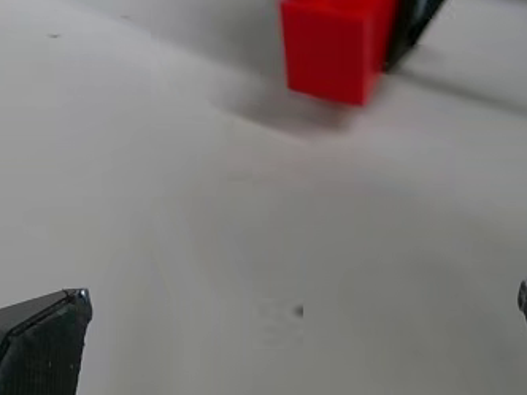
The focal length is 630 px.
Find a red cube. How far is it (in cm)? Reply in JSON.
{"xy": [342, 29], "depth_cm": 20.4}
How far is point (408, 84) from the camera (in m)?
0.245
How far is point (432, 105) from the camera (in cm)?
23.7
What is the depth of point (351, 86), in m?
0.220
